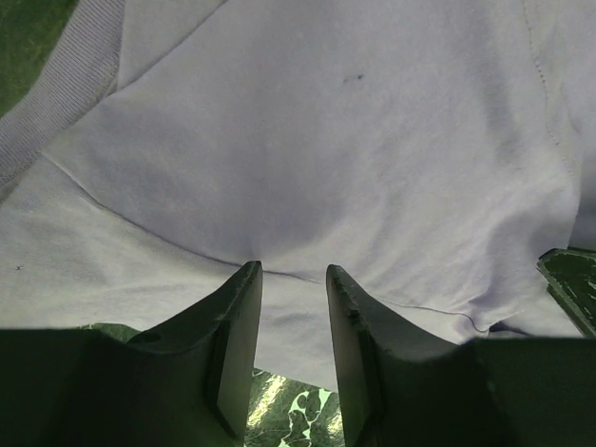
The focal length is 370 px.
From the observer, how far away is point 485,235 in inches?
7.64

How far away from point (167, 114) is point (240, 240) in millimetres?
60

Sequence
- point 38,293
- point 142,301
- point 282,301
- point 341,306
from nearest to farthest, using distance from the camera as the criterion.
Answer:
1. point 341,306
2. point 38,293
3. point 142,301
4. point 282,301

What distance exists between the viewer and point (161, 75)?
136 mm

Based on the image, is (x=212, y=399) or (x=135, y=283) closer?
(x=212, y=399)

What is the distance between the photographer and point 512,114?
0.555 feet

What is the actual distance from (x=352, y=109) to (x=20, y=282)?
14.5 cm

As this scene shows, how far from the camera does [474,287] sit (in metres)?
0.21

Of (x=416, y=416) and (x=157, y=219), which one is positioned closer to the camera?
(x=416, y=416)

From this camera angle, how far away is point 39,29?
0.12 meters

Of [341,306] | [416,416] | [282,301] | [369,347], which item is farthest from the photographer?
[282,301]

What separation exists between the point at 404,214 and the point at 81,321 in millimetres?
159

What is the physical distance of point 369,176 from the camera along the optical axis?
17.2 centimetres

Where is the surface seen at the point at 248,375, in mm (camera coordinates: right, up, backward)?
(-17, -51, -123)

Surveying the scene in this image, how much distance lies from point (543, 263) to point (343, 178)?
0.325 ft

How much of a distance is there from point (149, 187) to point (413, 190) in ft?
0.39

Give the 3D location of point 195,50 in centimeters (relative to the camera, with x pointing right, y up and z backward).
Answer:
(-3.7, 6.3, -13.5)

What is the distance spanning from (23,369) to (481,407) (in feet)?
0.14

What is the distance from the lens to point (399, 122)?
16.2cm

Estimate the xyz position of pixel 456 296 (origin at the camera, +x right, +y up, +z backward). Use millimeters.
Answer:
(91, -42, -212)

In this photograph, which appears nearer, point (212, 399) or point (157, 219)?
point (212, 399)

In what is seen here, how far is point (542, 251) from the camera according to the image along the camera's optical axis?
0.20m

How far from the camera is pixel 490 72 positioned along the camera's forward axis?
0.16m
